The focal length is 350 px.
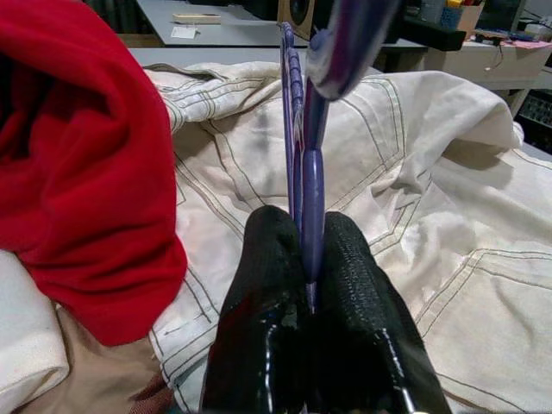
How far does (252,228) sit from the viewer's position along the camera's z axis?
80mm

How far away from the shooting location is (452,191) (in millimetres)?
292

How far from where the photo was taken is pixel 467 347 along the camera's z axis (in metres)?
0.181

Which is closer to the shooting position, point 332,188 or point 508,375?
point 508,375

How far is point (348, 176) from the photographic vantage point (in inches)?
10.66

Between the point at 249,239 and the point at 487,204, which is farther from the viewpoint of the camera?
the point at 487,204

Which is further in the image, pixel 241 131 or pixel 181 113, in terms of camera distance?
pixel 241 131

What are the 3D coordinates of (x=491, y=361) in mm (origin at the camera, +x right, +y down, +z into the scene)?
(106, 76, 173)

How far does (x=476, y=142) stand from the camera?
1.041ft

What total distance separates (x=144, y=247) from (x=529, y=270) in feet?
0.770

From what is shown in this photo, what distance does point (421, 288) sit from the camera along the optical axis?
0.697 feet

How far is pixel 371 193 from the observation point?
0.850 ft

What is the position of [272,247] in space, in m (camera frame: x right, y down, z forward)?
(0.000, 0.008, 0.071)

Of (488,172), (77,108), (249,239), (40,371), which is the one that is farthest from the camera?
(488,172)

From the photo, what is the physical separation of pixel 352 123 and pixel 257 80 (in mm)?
103

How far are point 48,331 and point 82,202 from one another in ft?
0.202

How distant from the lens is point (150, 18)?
2.986ft

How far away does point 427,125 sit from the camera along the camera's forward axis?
11.33 inches

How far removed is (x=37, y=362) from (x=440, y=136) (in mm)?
285

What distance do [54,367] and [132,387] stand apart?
1.31 inches

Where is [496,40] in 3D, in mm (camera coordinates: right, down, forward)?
(655, -488, 1038)

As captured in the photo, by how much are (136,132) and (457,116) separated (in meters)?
0.233

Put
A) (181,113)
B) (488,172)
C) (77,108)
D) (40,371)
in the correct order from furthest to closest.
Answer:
(488,172) > (181,113) > (77,108) > (40,371)
